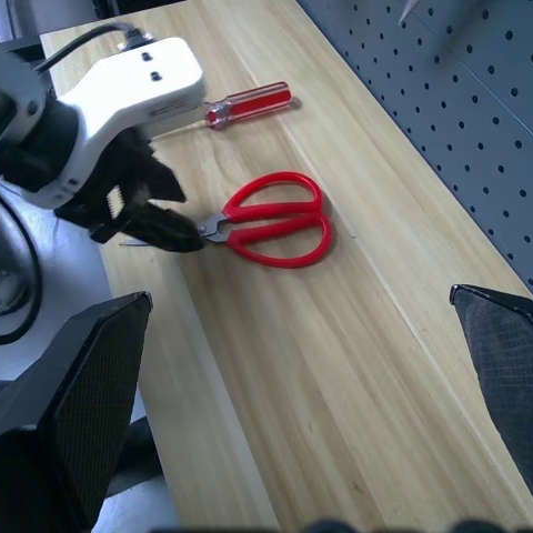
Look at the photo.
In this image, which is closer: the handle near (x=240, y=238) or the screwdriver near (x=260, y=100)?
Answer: The handle.
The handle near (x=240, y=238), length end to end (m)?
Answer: 0.073 metres.
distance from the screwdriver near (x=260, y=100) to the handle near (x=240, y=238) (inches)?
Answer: 5.9 inches.
